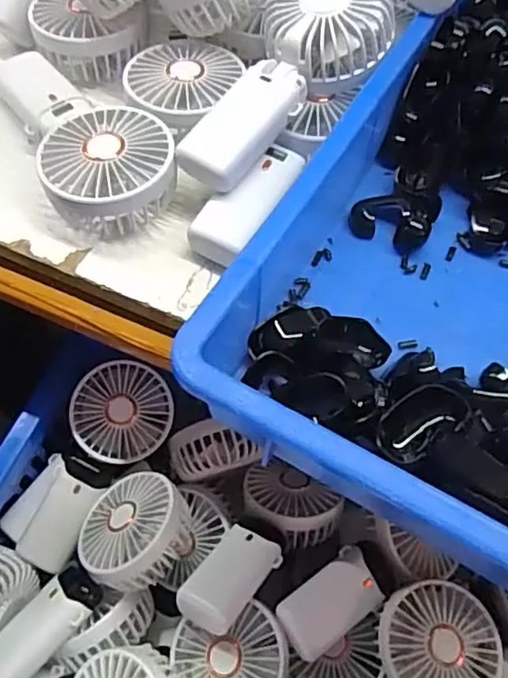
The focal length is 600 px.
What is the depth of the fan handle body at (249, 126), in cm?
38.2
